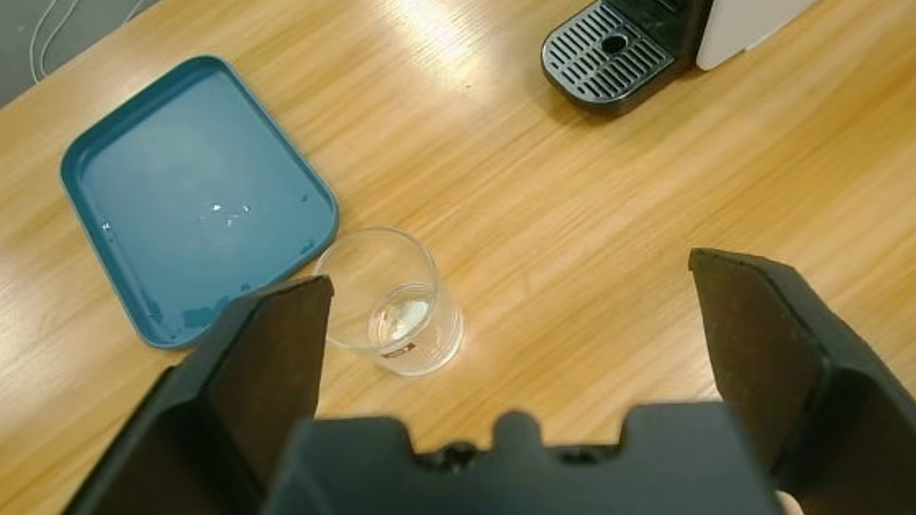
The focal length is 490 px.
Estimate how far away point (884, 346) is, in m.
0.300
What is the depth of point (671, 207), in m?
0.344
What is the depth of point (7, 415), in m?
0.351
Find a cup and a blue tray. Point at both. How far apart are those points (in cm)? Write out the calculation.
Cup: at (394, 314), depth ≈ 34.2 cm
Blue tray: at (200, 207), depth ≈ 38.6 cm
Gap across the image ≈ 18.5 cm
Depth gap = 38.6 - 34.2 = 4.4 cm
Total distance = √(gap across the image² + depth gap²) = √(18.5² + 4.4²) = 19.0 cm
